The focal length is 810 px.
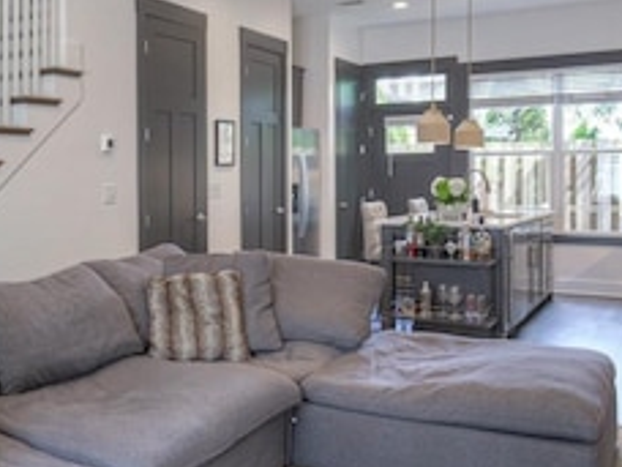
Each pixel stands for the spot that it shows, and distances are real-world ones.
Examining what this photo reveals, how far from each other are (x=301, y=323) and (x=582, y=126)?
6422 millimetres

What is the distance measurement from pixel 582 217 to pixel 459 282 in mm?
3660

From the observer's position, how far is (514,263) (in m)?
6.97

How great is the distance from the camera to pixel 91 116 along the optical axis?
5092 millimetres

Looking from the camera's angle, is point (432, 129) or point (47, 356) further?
point (432, 129)

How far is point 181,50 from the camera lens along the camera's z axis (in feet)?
19.8

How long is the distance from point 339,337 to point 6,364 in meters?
1.70

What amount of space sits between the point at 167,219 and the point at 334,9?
12.3ft

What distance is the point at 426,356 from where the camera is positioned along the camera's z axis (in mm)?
4010

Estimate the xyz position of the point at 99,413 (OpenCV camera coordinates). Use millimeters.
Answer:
(-739, 627, 2784)

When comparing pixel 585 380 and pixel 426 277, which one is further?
pixel 426 277

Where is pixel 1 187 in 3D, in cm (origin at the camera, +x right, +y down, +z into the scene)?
(-174, -26, 433)

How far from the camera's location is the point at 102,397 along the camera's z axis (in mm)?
3030

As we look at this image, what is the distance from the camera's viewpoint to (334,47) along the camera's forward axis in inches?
360

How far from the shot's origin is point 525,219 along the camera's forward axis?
7385 mm

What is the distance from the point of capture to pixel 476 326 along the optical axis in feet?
21.3

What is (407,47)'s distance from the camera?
10.0m

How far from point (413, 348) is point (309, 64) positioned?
17.4ft

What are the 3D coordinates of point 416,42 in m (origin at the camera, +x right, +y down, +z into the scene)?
(1.15, -2.26, 9.99)

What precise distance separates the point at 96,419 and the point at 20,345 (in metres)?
0.55

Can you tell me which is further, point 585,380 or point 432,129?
point 432,129
